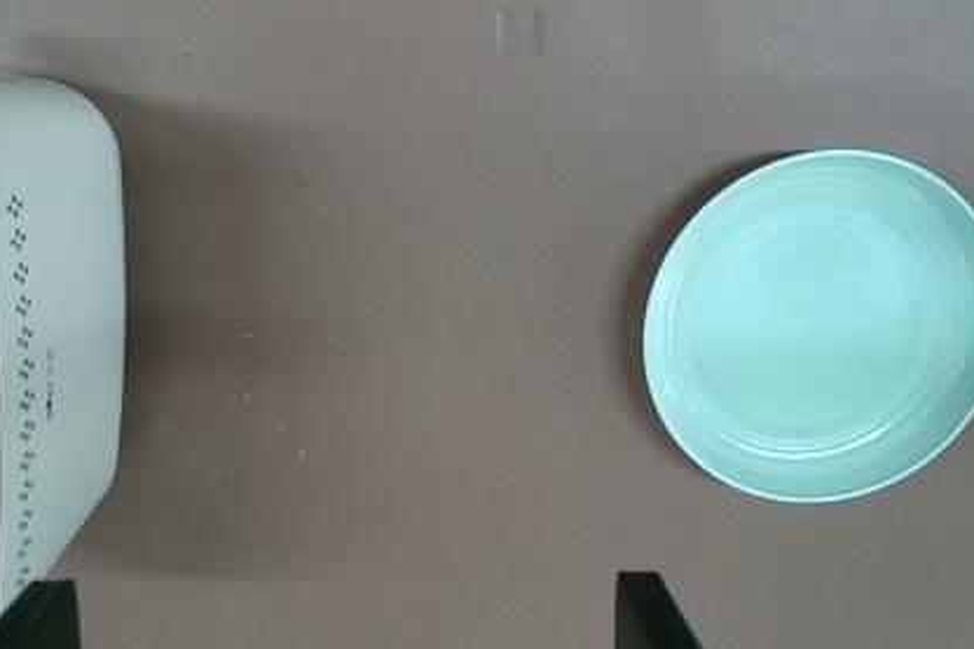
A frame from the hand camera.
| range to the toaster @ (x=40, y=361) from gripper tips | 25.4 centimeters |
